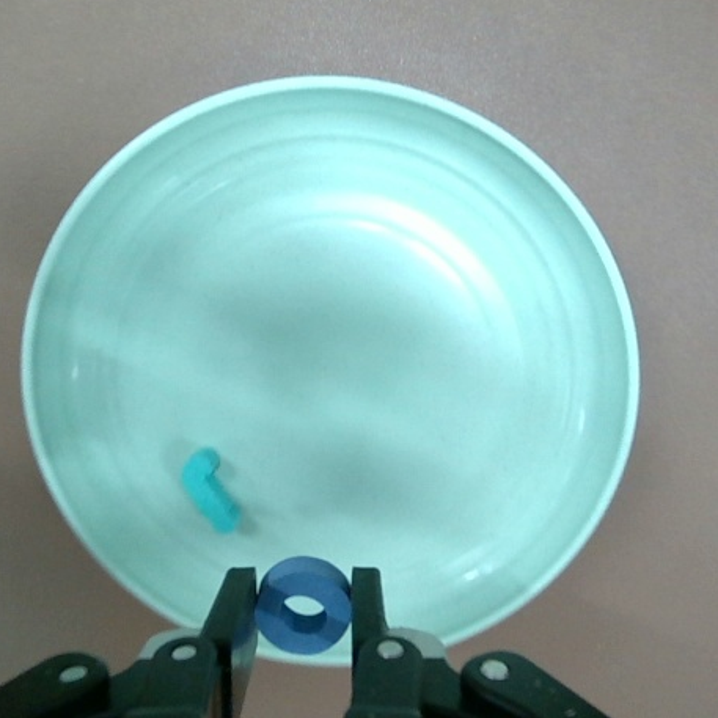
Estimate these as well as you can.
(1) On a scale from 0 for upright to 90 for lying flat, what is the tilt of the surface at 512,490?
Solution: 68 deg
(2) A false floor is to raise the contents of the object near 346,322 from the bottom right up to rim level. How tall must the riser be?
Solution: 2.0 cm
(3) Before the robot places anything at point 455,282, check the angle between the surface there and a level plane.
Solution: 4 deg
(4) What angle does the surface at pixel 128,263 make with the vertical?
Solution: 65 deg
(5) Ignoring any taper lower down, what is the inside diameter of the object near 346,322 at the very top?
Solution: 19.0 cm
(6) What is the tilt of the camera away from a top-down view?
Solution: 15 deg
